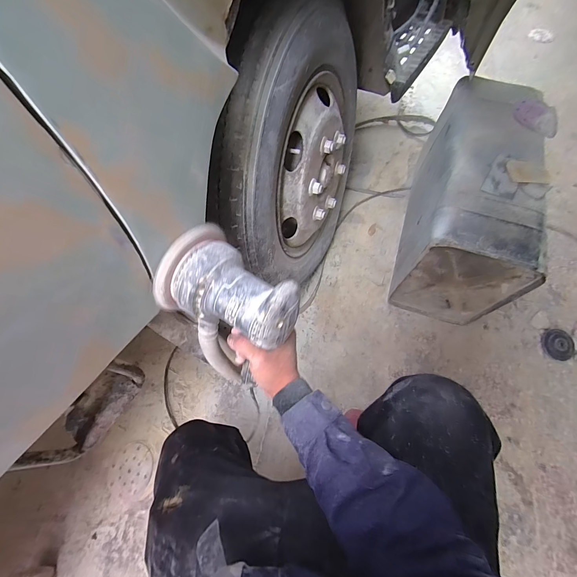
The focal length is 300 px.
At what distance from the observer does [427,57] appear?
0.94m

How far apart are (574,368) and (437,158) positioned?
0.74m

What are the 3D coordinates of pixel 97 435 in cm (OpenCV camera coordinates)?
(-34.8, 26.9, 54.7)

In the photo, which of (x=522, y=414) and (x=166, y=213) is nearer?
(x=166, y=213)

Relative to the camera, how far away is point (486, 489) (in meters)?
0.36

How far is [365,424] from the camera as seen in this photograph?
46.5 centimetres

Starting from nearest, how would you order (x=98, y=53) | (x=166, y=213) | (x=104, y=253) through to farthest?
1. (x=98, y=53)
2. (x=104, y=253)
3. (x=166, y=213)

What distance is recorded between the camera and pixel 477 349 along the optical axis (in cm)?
91.9

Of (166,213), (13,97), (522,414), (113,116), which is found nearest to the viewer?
(13,97)

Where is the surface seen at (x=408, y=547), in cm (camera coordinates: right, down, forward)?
(11.9, 25.8, 29.8)

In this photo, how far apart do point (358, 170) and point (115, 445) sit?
1.33m

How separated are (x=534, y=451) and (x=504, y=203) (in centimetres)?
65.3

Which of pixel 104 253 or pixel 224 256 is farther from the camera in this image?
pixel 224 256

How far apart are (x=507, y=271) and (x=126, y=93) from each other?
30.90 inches

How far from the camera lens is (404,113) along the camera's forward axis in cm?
144.4

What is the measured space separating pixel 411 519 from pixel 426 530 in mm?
15

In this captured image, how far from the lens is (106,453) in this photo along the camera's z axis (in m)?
0.91

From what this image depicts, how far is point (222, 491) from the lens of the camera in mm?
501

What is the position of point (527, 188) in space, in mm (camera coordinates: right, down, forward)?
(589, -247, 738)

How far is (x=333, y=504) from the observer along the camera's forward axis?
352 mm

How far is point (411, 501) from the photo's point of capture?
32.8 centimetres

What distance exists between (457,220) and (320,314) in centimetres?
48.0

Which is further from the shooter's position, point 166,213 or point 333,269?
point 333,269
